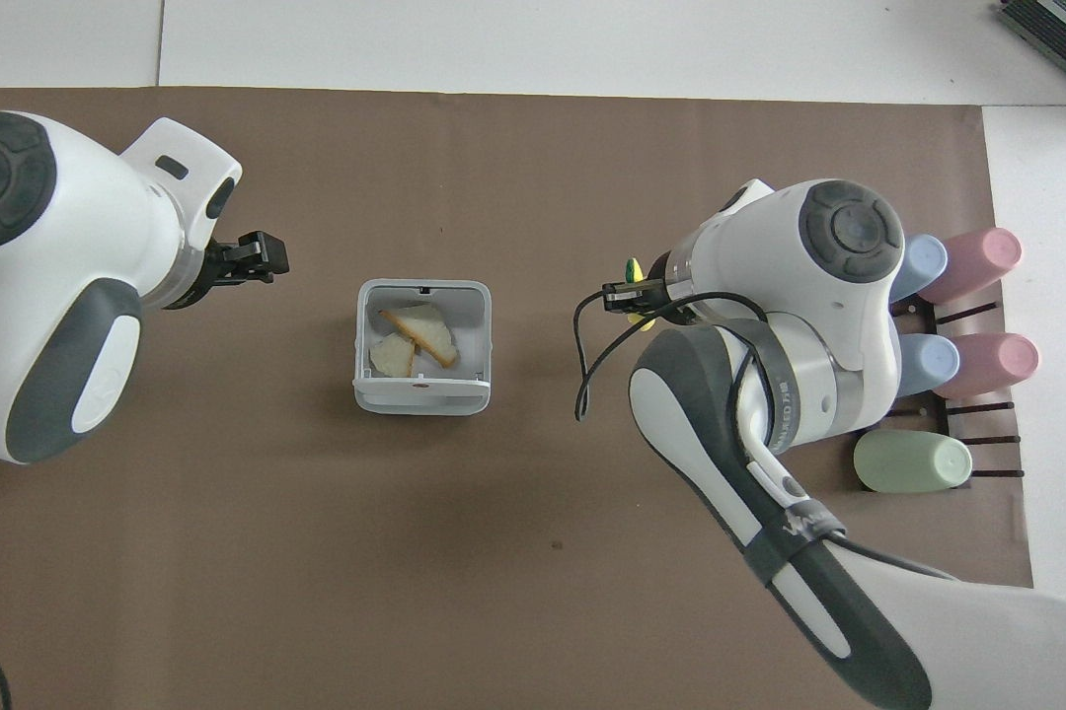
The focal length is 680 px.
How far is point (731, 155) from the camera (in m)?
0.926
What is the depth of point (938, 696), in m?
0.341
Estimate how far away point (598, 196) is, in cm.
92.0
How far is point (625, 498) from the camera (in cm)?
85.8
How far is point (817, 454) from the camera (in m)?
0.862
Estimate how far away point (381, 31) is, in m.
0.943
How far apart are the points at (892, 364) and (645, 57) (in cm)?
64.6
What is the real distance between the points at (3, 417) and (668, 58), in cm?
92.3
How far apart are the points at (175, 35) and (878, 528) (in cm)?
113.8
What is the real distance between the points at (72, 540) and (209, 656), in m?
0.220
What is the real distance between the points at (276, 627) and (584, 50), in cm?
86.4
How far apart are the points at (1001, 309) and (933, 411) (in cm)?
17.2
